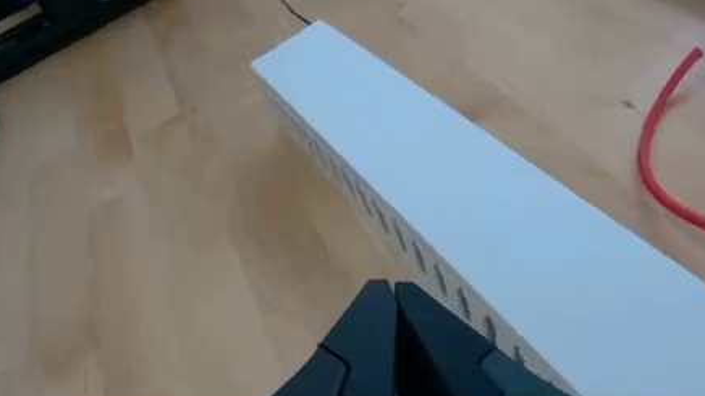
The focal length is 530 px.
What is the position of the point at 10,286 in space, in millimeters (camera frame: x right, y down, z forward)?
(-213, 55, 322)

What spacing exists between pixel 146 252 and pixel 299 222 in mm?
96

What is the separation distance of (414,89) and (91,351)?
8.31 inches

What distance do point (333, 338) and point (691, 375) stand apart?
0.11 m

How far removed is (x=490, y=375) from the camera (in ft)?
0.22

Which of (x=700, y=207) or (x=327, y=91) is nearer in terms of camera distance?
(x=700, y=207)

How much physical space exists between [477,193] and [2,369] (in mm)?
269

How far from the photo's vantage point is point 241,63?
16.21 inches

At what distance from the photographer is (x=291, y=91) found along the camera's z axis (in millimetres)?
274

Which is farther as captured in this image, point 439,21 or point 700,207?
point 439,21

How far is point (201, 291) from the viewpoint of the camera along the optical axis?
0.903 feet

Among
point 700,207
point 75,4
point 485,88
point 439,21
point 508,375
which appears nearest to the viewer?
point 508,375

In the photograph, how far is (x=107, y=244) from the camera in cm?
32.1

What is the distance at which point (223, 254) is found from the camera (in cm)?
28.8

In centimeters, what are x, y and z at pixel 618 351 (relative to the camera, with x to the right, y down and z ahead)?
(7.3, 4.2, 14.5)

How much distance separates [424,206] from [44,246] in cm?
26.9

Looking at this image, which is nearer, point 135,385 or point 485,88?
point 135,385

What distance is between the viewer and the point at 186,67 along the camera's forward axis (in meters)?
0.43

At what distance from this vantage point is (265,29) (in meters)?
0.43

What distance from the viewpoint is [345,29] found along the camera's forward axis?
0.40m

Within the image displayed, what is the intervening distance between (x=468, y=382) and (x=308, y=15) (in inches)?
15.86

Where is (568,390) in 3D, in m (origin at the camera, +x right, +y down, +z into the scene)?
(0.059, 0.053, 0.145)

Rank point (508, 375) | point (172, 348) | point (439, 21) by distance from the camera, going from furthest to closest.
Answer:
point (439, 21) → point (172, 348) → point (508, 375)
